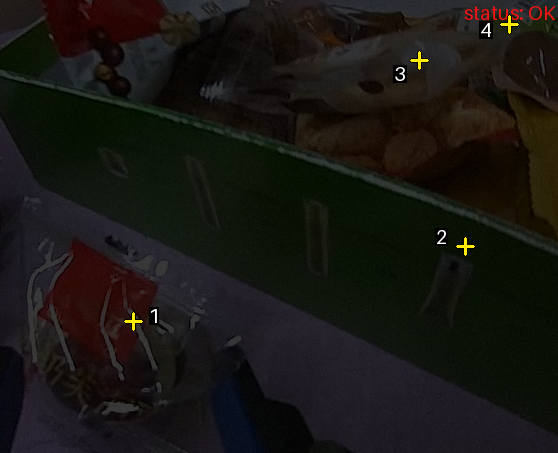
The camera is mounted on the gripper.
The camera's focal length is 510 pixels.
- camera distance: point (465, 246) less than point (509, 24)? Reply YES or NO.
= YES
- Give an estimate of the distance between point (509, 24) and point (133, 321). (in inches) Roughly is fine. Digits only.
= 8
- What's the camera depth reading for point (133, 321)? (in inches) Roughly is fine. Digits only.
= 4
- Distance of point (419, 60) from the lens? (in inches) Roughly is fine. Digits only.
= 5
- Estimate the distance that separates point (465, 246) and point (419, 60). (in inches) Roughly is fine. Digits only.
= 2
